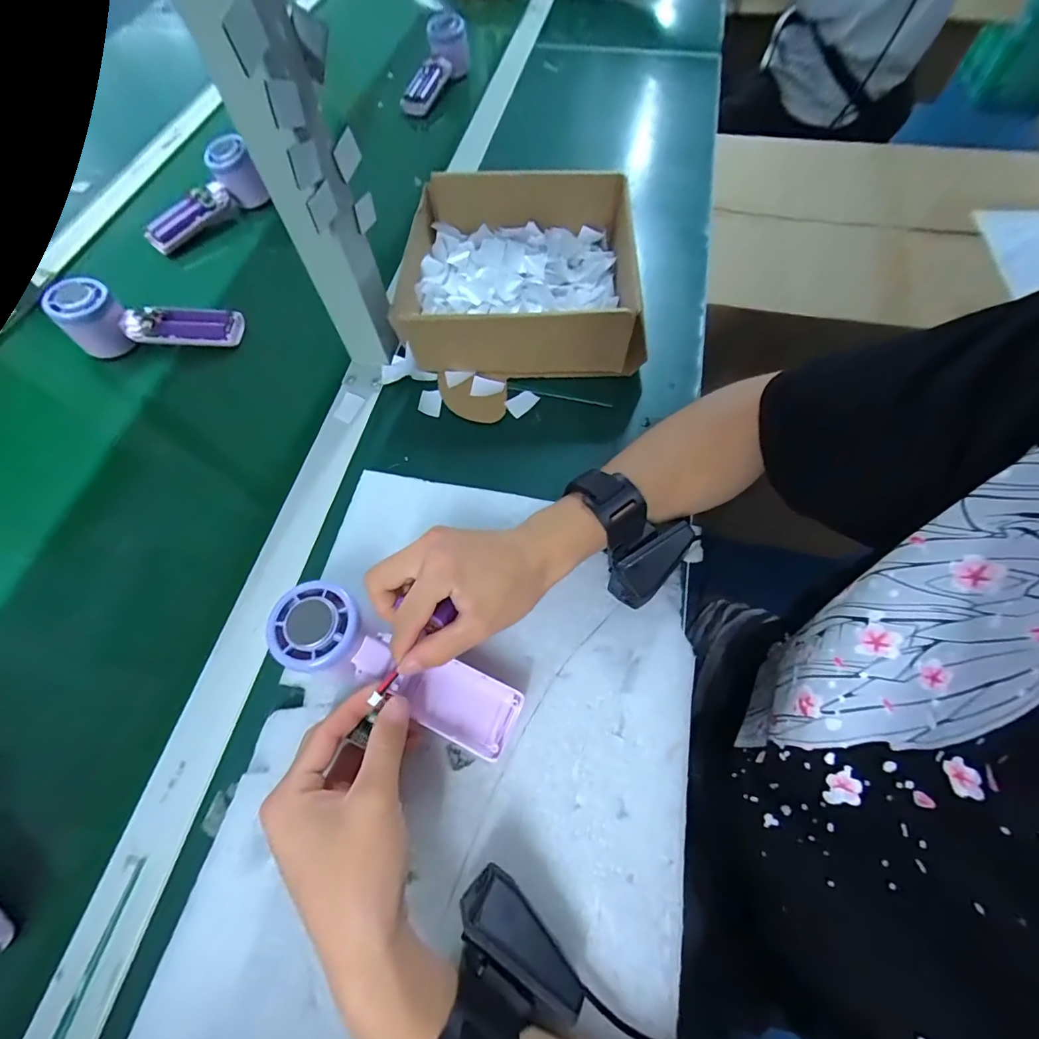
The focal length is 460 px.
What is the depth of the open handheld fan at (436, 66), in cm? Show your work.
Endpoints: (454, 11), (417, 119)
Actual span ≈ 17.4 cm
Apparent span = sqrt((454 - 417)^2 + (119 - 11)^2) = 114 px
Depth = focal length * actual span / apparent span = 460 * 17.4 / 114 = 70.2 cm
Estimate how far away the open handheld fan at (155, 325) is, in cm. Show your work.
Endpoints: (39, 301), (237, 346)
Actual span ≈ 20.8 cm
Apparent span = sqrt((237 - 39)^2 + (346 - 301)^2) = 203 px
Depth = focal length * actual span / apparent span = 460 * 20.8 / 203 = 47.1 cm
